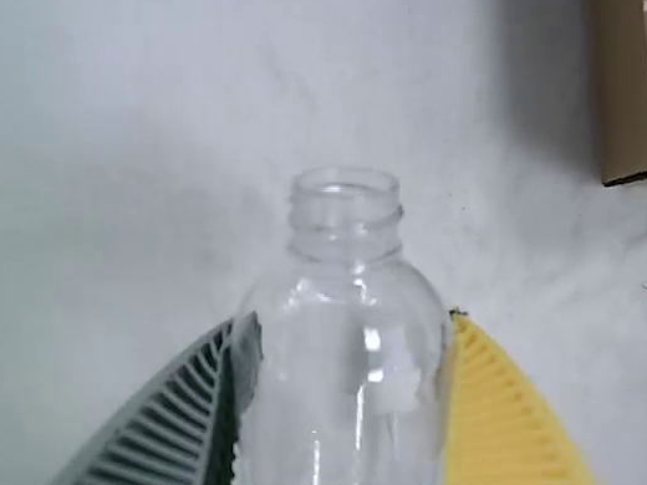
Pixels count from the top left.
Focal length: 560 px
the surface at <179, 419> z-depth (cm)	9.5
camera depth of the surface at <521, 289> (cm)	22.8
range the surface at <595, 139> to the surface at <521, 289> (cm)	6.6
the surface at <468, 116> depth (cm)	23.1
the surface at <156, 240> depth (from camera) (cm)	24.9
3D distance between the surface at <70, 39> and the surface at <468, 116> (cm)	17.6
Euclidean distance the surface at <179, 419> to the surface at <433, 97> (cm)	17.9
